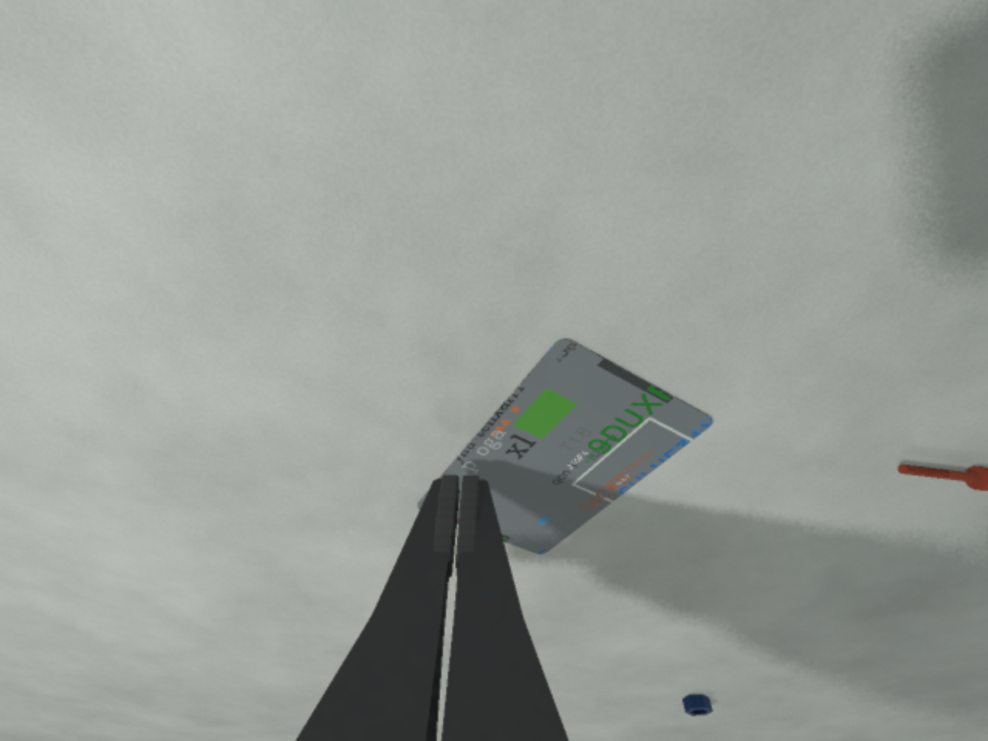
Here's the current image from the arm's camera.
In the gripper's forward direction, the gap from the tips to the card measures 0.9 cm.
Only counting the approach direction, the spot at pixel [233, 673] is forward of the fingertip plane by 2.0 cm.
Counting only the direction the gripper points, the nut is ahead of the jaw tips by 0.9 cm.
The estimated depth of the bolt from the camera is 14.1 cm.
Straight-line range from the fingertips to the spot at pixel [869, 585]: 17.3 cm.
